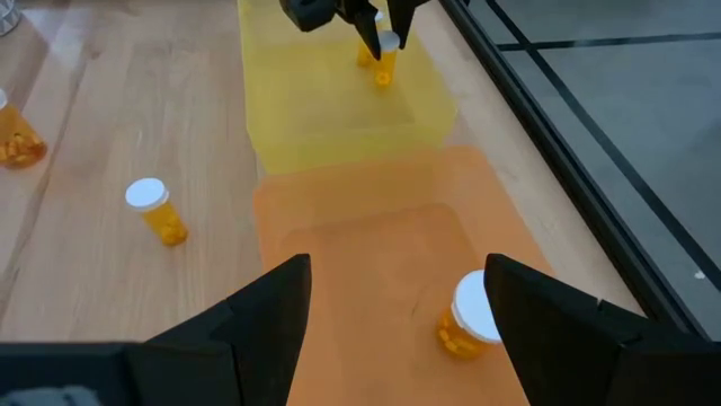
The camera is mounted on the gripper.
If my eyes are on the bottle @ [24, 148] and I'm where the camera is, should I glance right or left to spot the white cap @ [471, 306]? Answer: right
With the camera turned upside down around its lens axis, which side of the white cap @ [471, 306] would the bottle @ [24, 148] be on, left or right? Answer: right
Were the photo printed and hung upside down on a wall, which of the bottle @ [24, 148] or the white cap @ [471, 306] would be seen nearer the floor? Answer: the bottle
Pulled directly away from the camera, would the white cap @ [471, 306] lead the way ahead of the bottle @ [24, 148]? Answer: no
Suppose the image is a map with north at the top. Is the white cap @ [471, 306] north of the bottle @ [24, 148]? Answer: no
